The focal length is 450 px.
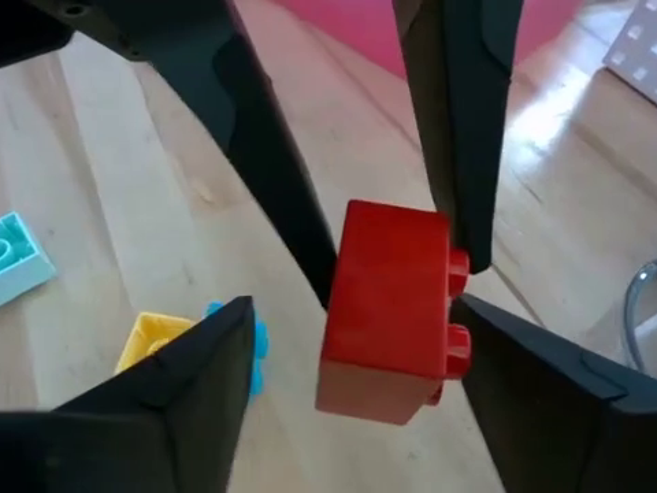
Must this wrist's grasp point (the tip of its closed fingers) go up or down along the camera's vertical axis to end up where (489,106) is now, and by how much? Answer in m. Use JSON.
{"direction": "up", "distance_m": 0.043}

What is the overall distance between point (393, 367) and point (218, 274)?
0.560ft

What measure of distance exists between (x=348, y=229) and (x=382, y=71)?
10.89 inches

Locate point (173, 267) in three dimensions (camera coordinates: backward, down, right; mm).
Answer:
(-227, 11, -80)

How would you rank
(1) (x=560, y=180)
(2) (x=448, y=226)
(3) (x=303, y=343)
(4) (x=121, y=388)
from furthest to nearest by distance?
(1) (x=560, y=180), (3) (x=303, y=343), (2) (x=448, y=226), (4) (x=121, y=388)

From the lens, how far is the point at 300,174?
0.262 feet

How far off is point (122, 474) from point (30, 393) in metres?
0.181

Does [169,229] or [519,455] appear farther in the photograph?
[169,229]

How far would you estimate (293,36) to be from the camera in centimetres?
34.7

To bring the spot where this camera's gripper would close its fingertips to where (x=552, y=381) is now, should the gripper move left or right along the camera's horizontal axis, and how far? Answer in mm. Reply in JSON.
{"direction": "right", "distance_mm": 26}

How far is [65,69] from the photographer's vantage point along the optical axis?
0.313 metres

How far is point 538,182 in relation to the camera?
0.894ft

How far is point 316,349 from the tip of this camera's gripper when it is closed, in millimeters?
102

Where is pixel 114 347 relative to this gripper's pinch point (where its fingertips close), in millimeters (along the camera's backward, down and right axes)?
(-93, 28, -106)

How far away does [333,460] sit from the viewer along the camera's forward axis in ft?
0.593

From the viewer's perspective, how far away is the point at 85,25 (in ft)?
0.268

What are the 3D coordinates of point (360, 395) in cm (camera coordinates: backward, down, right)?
(-7.9, 2.6, 0.6)

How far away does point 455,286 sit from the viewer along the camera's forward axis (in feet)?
0.275

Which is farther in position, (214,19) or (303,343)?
(303,343)

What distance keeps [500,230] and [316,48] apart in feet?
0.648

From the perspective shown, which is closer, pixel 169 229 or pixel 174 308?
pixel 174 308

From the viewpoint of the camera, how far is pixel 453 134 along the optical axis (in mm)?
80

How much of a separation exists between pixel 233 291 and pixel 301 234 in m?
0.147

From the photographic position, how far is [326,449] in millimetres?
183

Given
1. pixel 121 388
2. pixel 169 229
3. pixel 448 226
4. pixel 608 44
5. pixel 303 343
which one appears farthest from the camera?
pixel 608 44

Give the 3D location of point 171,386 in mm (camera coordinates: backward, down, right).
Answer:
(-64, 20, -22)

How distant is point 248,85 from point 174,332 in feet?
0.454
